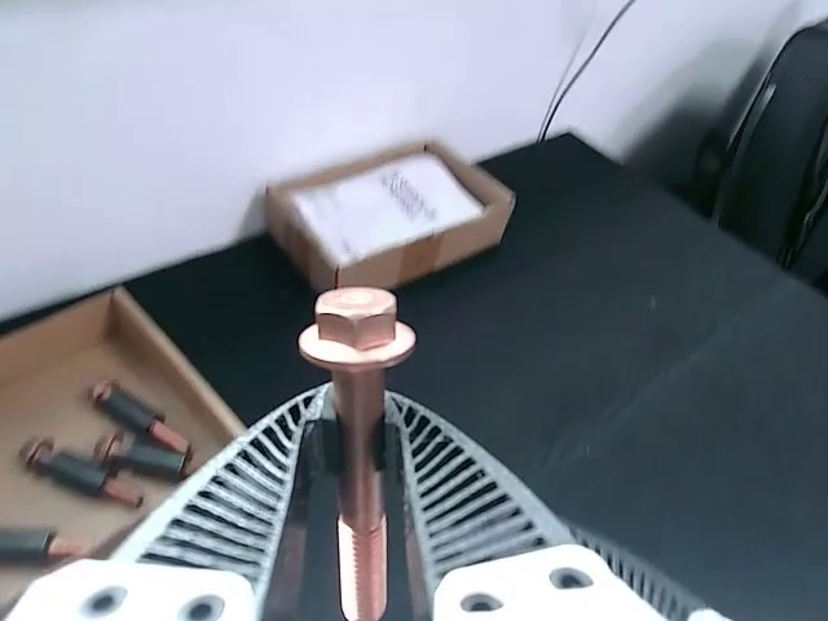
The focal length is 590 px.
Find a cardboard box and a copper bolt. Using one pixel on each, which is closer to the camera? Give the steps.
Cardboard box: at (390, 268), depth ≈ 45.2 cm
Copper bolt: at (357, 339), depth ≈ 11.0 cm
Depths: 11.0 < 45.2
Closer to the camera: copper bolt
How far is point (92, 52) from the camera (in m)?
0.326
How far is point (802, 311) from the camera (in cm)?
54.5
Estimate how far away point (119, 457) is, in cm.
34.1
